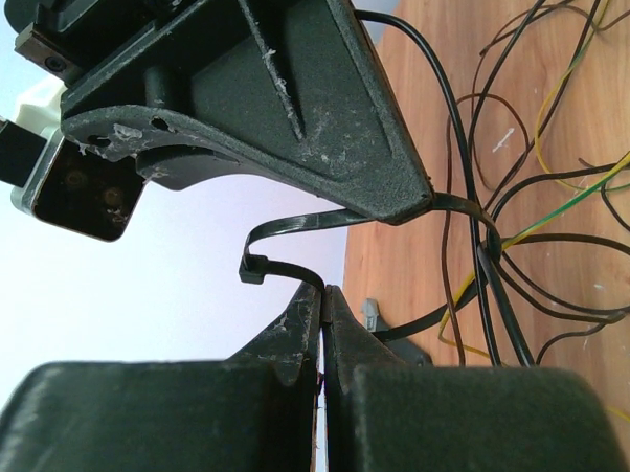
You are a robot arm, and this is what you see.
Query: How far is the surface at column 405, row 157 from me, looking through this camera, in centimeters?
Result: Depth: 9.1 cm.
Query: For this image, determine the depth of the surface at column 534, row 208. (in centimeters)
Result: The camera is 26.0 cm from the surface at column 534, row 208.
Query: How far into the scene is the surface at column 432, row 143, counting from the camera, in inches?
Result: Looks like 16.8 in.
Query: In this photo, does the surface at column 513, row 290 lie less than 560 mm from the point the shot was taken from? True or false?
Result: True.
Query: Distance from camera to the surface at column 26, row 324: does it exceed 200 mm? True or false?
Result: True.
